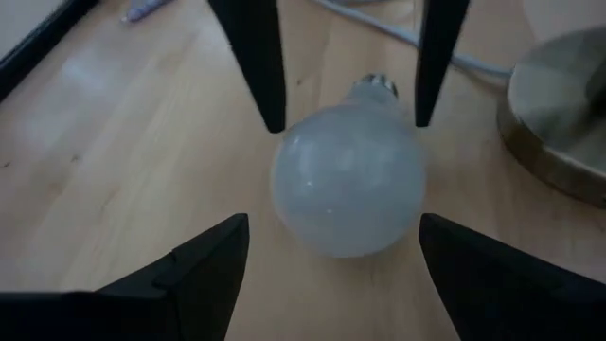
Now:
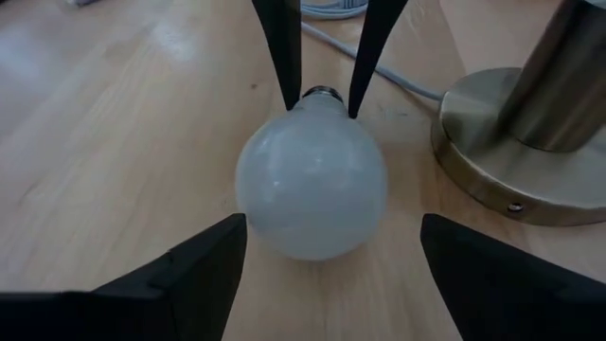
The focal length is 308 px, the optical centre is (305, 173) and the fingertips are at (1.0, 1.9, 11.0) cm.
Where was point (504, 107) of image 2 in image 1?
[590, 78]
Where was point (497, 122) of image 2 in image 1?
[584, 96]
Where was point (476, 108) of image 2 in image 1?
[553, 81]
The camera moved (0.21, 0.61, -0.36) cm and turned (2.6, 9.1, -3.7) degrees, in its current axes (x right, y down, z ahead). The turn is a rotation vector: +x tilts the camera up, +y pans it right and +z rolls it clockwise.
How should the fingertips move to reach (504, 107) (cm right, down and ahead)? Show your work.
Same point in image 1: (590, 78)
Lens distortion: small
With the camera's turn undone = (590, 78) rotated by (-2.6, -9.1, 3.7) degrees = (512, 118)
Shift in y = 118 − 107 = 11 px
Pixels from centre = 118 − 173 = -55 px
Depth = (focal length × move down − pixels from centre × move ahead) ÷ shift = (308 × 0.61 − (-55) × (-0.36)) ÷ 11 = (187.88 − 19.8) ÷ 11 = 168.08 ÷ 11 = 15.3 cm
Right of the camera = (x − centre x) × depth ÷ focal length = (504 − 305) × 15.3 ÷ 308 = 9.9 cm
Down from the camera = (y − centre y) × depth ÷ focal length = (107 − 173) × 15.3 ÷ 308 = -3.3 cm
Offset = (right, down, depth) − fingertips = (9.9, -3.3, 15.3) − (1.0, 1.9, 11.0) = (8.9, -5.2, 4.3) cm
Would the fingertips close on that exact spot? no
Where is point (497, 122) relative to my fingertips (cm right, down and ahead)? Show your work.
Same point in image 1: (584, 96)
Lens distortion: small
With the camera's turn undone = (584, 96) rotated by (-2.6, -9.1, 3.7) degrees = (507, 133)
Shift in y = 133 − 122 = 11 px
Pixels from centre = 133 − 173 = -40 px
Depth = (focal length × move down − pixels from centre × move ahead) ÷ shift = (308 × 0.61 − (-40) × (-0.36)) ÷ 11 = (187.88 − 14.4) ÷ 11 = 173.48 ÷ 11 = 15.8 cm
Right of the camera ≈ 10.0 cm
Down from the camera ≈ -2.6 cm
Offset = (right, down, depth) − fingertips = (10.0, -2.6, 15.8) − (1.0, 1.9, 11.0) = (9.0, -4.5, 4.8) cm
Would the fingertips close on that exact spot? no
